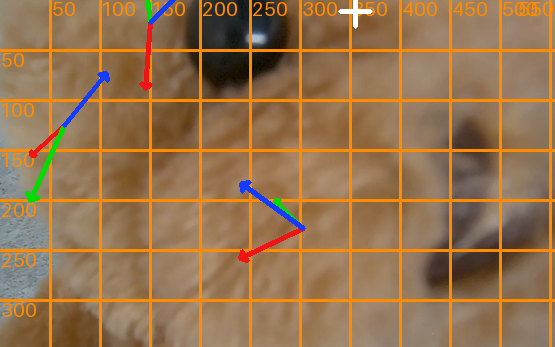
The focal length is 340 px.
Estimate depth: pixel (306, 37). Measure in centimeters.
Depth: 5.7 cm.
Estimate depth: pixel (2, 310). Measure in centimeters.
I'd say 18.3 cm.
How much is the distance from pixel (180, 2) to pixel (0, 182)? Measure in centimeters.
They're about 23.6 cm apart.
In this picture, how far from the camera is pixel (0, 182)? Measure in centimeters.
It's roughly 20.6 cm from the lens.
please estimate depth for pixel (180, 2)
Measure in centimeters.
Estimated at 5.5 cm.
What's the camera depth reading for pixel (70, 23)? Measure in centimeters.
I'd estimate 5.6 cm.
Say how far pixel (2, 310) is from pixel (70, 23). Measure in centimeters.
About 21.9 cm apart.
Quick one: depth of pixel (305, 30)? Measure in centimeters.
About 5.7 cm from the camera.
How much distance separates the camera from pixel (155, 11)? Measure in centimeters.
Its depth is about 5.5 cm.
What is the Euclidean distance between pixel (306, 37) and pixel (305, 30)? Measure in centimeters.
Straight line: 0.1 cm.
